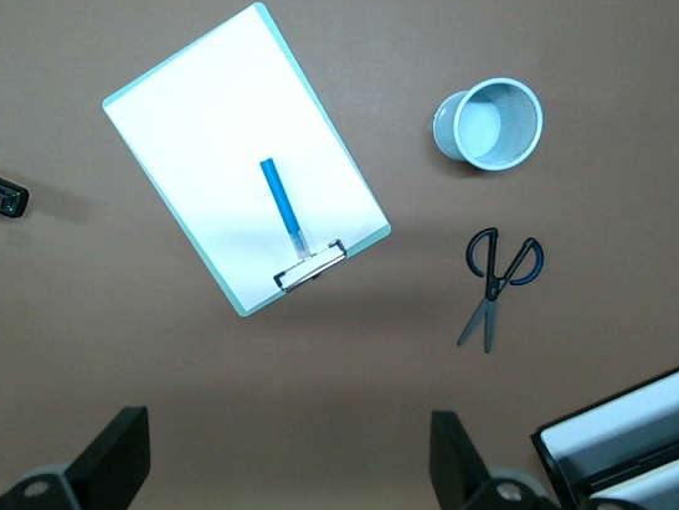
The vector from pixel (549, 300) to the white clipboard at pixel (242, 153) has a length of 42.9 centimetres.
From the viewpoint of this photo, the white clipboard at pixel (242, 153) is 56.8 centimetres away.
The real-world distance between pixel (242, 111) and pixel (160, 371) is approximately 35.0 centimetres.
A straight line from pixel (292, 508) to pixel (238, 441) would be 12.7 centimetres long.
